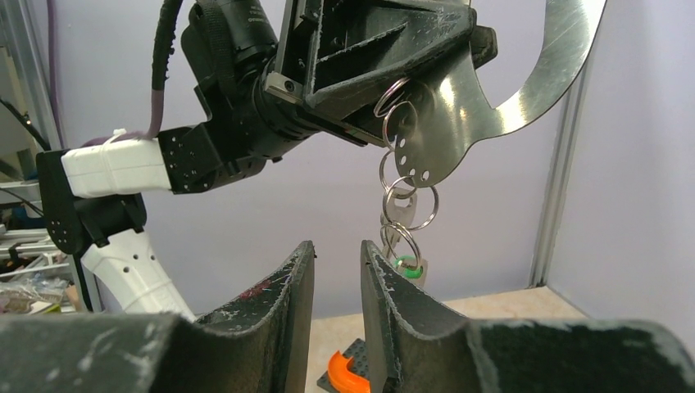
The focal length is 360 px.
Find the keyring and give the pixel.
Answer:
(401,212)

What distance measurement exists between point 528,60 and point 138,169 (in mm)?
745

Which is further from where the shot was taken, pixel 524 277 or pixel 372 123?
pixel 524 277

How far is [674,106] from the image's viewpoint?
603 mm

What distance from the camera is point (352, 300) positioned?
2.704 ft

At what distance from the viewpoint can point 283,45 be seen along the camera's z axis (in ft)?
0.63

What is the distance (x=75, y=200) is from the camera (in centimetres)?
39.7

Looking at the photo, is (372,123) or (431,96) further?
(372,123)

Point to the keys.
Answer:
(402, 237)

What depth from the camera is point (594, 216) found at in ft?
2.50

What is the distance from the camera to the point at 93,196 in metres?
0.39

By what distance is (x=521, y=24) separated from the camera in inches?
27.72

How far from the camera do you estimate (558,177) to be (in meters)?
0.82

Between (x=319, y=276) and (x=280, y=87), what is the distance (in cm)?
65.3

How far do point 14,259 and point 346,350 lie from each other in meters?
0.99

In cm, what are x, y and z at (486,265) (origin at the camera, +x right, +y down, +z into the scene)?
(34.6, 16.7, 88.1)

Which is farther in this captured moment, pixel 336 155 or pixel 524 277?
pixel 524 277

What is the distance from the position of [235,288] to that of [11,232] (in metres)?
0.88

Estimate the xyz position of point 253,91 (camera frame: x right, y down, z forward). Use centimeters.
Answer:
(-6.6, -7.6, 24.9)
